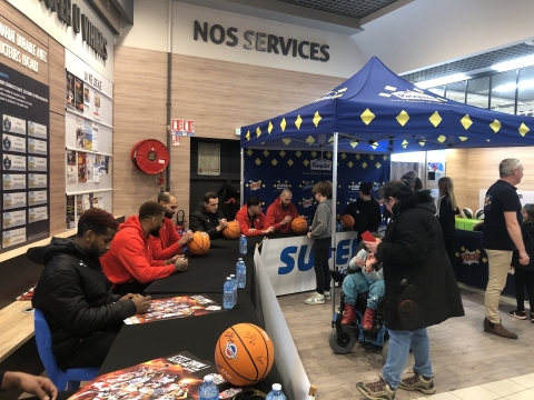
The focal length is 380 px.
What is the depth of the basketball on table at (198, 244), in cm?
374.4
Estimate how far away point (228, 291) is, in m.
2.209
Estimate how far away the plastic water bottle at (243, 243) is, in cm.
402.7
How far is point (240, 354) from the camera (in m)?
1.351
